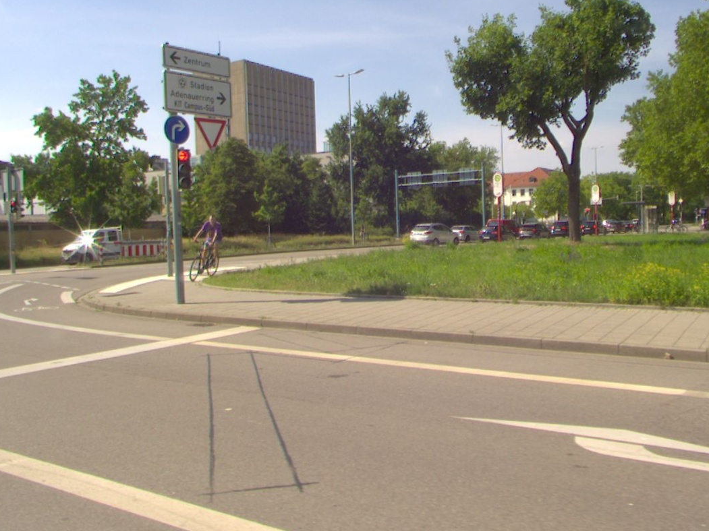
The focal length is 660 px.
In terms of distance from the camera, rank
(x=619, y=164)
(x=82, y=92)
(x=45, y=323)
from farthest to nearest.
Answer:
(x=619, y=164) → (x=82, y=92) → (x=45, y=323)

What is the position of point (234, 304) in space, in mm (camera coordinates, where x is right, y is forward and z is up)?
(-2421, 13647, -763)

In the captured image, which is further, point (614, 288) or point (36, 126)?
point (36, 126)

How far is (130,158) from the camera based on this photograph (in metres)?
58.1

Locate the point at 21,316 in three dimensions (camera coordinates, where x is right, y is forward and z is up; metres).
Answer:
(-6.73, 13.81, -0.98)

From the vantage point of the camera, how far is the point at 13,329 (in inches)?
466

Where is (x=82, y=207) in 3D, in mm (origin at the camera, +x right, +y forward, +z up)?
(-21126, 52623, 4390)

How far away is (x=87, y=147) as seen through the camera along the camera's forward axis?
58868 mm

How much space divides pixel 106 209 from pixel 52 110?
360 inches

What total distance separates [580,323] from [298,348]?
4187 mm

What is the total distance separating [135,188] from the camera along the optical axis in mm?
57648

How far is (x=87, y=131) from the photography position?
56932mm

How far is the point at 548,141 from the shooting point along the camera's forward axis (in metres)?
27.9

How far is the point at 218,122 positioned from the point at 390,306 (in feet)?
18.5

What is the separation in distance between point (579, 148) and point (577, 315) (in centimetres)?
1888

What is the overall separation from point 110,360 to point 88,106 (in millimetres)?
56773

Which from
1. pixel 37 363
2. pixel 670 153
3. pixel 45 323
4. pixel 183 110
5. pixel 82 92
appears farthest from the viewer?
pixel 82 92

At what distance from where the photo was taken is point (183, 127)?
14056 mm

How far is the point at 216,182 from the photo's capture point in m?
71.7

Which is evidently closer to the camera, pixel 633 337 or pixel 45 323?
pixel 633 337

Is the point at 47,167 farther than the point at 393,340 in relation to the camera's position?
Yes

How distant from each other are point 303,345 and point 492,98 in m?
20.2

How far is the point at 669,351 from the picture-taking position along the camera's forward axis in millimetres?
7810
